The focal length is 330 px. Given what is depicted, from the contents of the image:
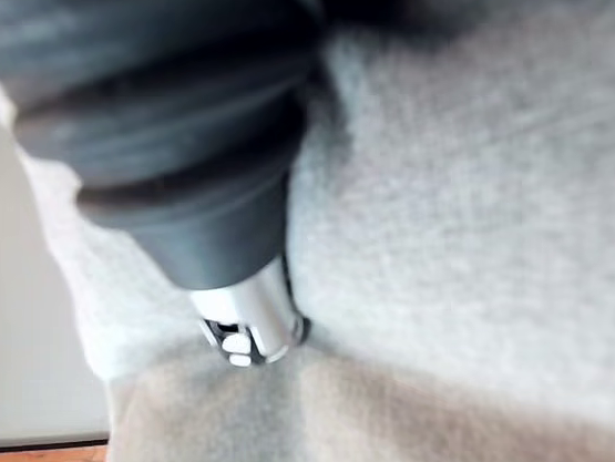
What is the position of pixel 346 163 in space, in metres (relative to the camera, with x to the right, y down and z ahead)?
(0.009, -0.016, 0.077)

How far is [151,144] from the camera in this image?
61mm

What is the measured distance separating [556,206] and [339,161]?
0.142ft

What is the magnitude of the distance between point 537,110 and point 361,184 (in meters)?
0.04

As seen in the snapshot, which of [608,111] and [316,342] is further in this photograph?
[316,342]

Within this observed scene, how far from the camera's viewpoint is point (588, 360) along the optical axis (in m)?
0.06

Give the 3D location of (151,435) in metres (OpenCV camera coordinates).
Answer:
(-0.043, 0.057, 0.090)

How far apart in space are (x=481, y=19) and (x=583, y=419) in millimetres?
80

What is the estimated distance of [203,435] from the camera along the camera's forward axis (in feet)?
0.30

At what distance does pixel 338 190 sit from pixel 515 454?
72 mm

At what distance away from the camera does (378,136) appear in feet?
0.24

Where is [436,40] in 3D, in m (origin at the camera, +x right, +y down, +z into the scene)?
(0.025, -0.037, 0.065)

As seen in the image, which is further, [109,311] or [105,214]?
[109,311]

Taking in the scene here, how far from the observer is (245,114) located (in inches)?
2.36

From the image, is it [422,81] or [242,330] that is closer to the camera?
[422,81]

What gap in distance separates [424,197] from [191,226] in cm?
5.2

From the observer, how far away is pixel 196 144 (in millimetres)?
61

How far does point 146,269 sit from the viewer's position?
0.307 ft

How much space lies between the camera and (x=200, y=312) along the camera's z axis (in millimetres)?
98

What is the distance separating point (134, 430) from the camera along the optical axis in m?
0.09
